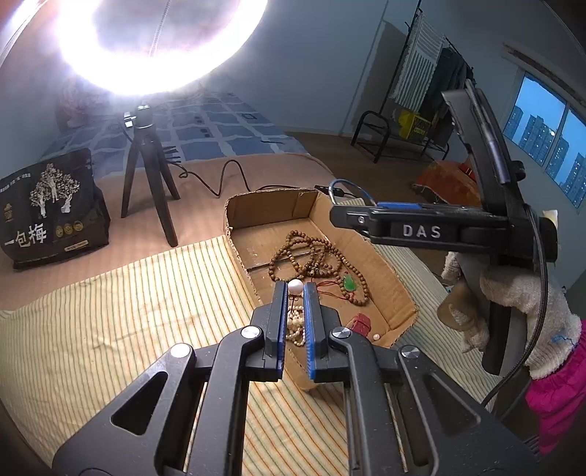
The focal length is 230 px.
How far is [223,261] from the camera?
298 millimetres

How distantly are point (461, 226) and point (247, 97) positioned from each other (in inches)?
65.13

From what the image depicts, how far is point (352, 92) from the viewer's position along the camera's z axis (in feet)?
5.67

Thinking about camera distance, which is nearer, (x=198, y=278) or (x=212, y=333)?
(x=212, y=333)

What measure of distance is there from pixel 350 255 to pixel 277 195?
14.5 centimetres

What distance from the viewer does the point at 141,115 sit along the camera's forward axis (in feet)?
0.67

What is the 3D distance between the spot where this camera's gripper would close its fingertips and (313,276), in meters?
0.18

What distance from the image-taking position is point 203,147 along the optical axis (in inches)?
22.31

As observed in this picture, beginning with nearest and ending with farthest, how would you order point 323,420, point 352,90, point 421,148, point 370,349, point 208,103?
point 370,349
point 323,420
point 208,103
point 352,90
point 421,148

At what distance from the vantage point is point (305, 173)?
0.55 m

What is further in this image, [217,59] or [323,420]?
[217,59]

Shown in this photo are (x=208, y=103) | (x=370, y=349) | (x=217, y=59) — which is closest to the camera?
(x=370, y=349)

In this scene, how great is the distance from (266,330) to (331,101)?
2046mm

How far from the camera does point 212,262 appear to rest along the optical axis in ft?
0.96

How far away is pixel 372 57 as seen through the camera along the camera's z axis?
1.50m

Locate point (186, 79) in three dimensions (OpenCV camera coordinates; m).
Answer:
(-0.130, -0.183, 0.205)

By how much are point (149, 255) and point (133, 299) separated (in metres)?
0.08

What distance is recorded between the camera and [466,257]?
0.12 meters

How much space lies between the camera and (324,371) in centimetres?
6.6

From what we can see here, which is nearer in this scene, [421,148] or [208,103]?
[208,103]

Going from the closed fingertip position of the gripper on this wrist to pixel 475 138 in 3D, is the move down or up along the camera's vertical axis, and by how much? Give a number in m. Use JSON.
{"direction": "up", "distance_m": 0.086}

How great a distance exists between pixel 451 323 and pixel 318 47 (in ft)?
6.15

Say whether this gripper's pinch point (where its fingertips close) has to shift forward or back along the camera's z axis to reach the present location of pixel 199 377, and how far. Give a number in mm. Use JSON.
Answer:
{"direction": "back", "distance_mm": 68}

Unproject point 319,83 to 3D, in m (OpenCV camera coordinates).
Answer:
(0.211, -1.205, 1.550)

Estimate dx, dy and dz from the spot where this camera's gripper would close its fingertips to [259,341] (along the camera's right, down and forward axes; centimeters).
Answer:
(-1.2, 0.6, -5.5)

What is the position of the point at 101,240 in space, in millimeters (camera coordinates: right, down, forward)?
(-289, 13, 248)

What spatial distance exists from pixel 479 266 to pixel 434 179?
1598 mm
